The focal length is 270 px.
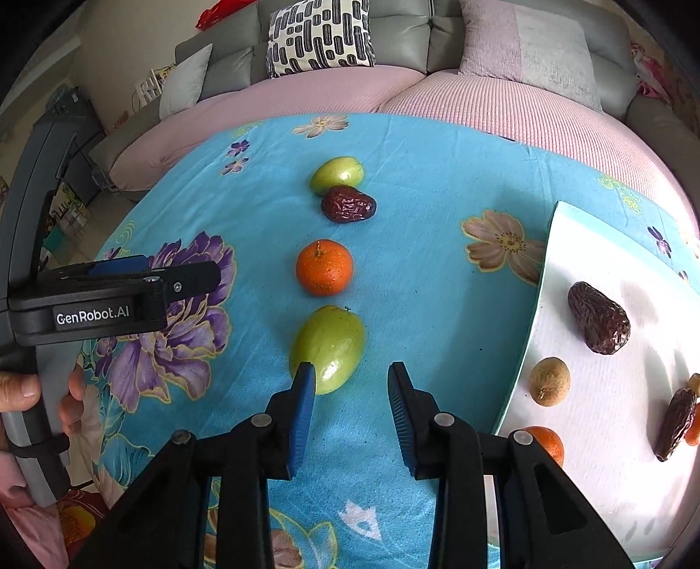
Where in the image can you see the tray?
(613, 394)

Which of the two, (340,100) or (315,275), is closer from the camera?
(315,275)

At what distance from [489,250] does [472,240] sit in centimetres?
1.6

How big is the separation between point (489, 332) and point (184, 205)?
36.8cm

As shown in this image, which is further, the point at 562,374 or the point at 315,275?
the point at 315,275

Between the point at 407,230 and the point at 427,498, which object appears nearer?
the point at 427,498

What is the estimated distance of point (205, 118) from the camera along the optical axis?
1.947 feet

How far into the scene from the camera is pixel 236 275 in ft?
0.687

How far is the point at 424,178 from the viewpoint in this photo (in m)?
0.234

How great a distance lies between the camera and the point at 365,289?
18.2cm

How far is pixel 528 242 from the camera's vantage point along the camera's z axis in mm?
179

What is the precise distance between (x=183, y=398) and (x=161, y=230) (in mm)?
231

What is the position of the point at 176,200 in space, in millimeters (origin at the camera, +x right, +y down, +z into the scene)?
(-247, -144, 307)

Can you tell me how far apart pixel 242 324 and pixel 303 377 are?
0.321ft

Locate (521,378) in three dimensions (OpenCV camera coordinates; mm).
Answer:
(101, 45, 129)

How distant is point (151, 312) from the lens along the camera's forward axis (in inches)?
3.12

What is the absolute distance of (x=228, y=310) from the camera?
0.192 metres

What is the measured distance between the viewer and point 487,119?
306 mm

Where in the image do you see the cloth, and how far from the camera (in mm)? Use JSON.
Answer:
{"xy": [437, 184], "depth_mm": 227}
